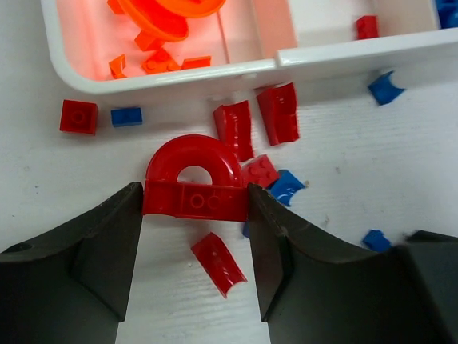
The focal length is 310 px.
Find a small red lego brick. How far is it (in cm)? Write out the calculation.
Pixel: (79, 115)
Edges: (62, 115), (96, 119)
Size in the image = sqrt((96 - 62)**2 + (119 - 115)**2) = 34 px
Real size ~ 1.7 cm
Distance = focal length * real size / size in the image = 310 * 1.7 / 34 = 15.5 cm
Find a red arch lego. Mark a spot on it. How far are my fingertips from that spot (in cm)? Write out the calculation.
Where the fingertips would meet: at (199, 190), depth ~ 14.9 cm
Red arch lego: at (221, 200), depth ~ 14.3 cm
Forward = object depth - fingertip depth = 14.3 - 14.9 = -0.6 cm
Right of the fingertips ~ 1.0 cm
Down from the fingertips ~ 0.4 cm
Distance = sqrt(forward**2 + right**2 + down**2) = sqrt((-0.6)**2 + 1.0**2 + 0.4**2) = 1.2 cm
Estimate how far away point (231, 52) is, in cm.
18.5
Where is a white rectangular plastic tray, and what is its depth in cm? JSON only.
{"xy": [282, 28], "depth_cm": 15.9}
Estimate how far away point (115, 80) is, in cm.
11.4
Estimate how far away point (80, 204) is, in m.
0.164
